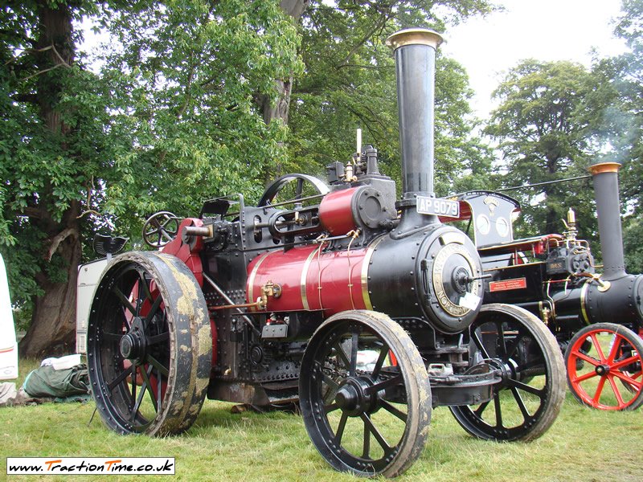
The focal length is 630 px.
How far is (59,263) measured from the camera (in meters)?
10.0

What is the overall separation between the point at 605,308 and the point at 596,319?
150 mm

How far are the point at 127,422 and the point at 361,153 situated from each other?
2.64m

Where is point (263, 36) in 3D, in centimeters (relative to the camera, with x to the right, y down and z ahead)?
(-85, -299, 917)

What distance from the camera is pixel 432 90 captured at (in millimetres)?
4035

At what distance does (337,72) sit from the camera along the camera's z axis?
14.5 m

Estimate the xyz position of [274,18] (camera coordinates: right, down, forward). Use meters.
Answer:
(-0.71, -3.37, 9.52)

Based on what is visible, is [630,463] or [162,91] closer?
[630,463]

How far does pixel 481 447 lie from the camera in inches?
155

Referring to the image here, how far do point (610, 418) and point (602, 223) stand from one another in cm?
231

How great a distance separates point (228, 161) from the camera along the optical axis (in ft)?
29.9

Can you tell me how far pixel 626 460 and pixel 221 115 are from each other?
757 cm

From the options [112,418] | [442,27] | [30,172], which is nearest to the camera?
[112,418]

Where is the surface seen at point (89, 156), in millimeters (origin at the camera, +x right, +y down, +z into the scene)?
(-3374, -1234, 9125)

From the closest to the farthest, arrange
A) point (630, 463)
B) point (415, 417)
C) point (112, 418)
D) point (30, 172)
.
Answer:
point (415, 417), point (630, 463), point (112, 418), point (30, 172)

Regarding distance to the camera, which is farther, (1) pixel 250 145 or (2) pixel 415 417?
(1) pixel 250 145

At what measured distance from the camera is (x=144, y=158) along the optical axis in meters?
9.12

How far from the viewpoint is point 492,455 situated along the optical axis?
3643 mm

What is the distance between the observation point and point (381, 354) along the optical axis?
333 centimetres

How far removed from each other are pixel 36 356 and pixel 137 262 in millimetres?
6073

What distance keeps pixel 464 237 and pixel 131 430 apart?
9.06 feet

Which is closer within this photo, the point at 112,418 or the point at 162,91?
the point at 112,418

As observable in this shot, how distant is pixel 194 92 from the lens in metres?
9.30
